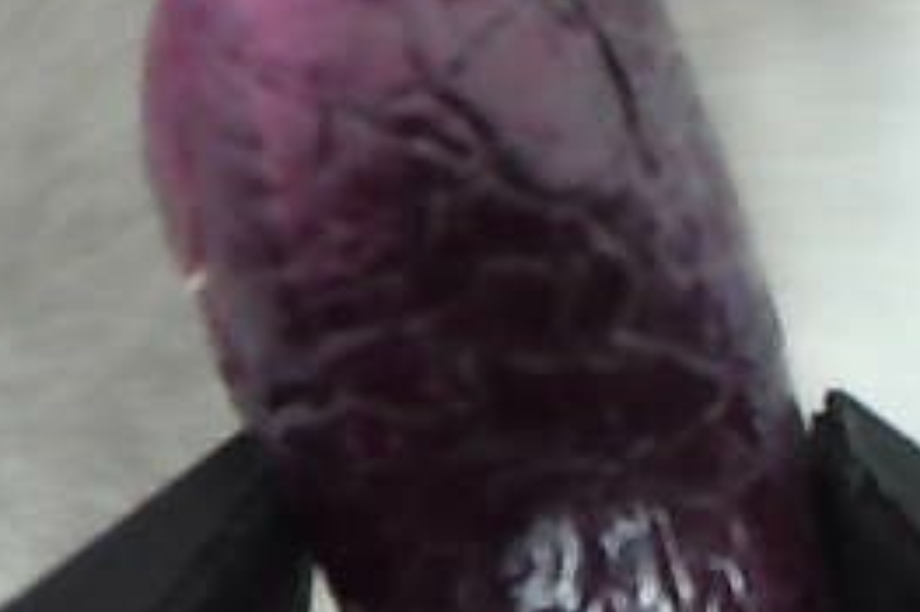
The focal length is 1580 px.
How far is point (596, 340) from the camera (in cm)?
10.2
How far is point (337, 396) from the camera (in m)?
0.102
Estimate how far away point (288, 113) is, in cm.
9.6
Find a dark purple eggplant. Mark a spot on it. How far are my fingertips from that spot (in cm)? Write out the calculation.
Where the fingertips would meet: pixel (568, 445), depth ~ 13.3 cm
Dark purple eggplant: pixel (470, 337), depth ~ 10.0 cm
Forward = object depth - fingertip depth = 10.0 - 13.3 = -3.3 cm
Right of the fingertips ~ -0.6 cm
Down from the fingertips ~ -1.3 cm
Total distance = sqrt(forward**2 + right**2 + down**2) = sqrt((-3.3)**2 + (-0.6)**2 + (-1.3)**2) = 3.6 cm
